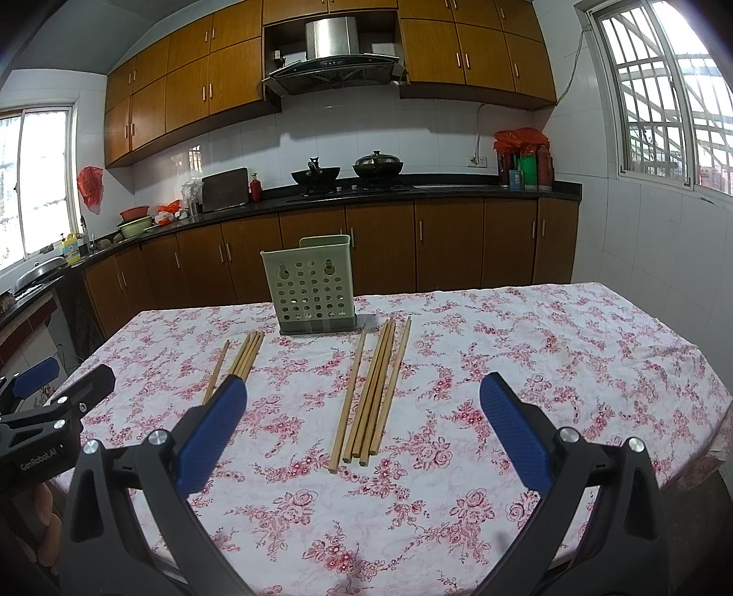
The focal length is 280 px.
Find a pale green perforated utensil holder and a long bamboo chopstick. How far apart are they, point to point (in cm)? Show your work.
Pale green perforated utensil holder: at (309, 280), depth: about 41.7 cm
Long bamboo chopstick: at (360, 346), depth: about 40.3 cm
Difference across the image: about 12.3 cm
Depth difference = 41.7 - 40.3 = 1.4 cm
Straight-line distance = sqrt(difference across the image^2 + depth difference^2) = sqrt(12.3^2 + 1.4^2) = 12.4 cm
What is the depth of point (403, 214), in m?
1.50
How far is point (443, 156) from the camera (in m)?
1.85
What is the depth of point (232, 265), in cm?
160.9
